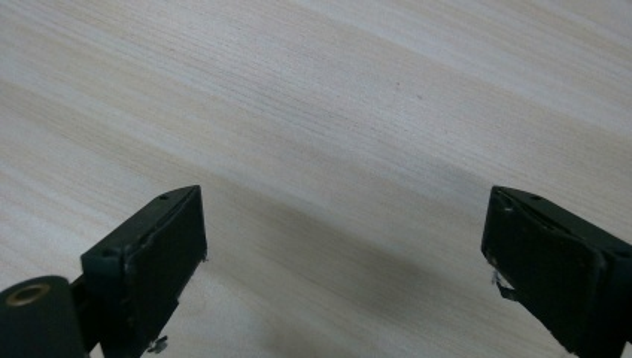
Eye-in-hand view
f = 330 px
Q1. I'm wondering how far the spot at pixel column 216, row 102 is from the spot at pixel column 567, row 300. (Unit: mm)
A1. 127 millimeters.

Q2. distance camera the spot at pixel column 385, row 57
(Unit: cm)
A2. 13.6 centimeters.

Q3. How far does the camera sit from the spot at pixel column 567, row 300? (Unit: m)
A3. 0.064 meters.

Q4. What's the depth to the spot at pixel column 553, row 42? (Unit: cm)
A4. 13.7 centimeters.

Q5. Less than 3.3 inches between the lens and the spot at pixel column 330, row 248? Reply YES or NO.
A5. NO.

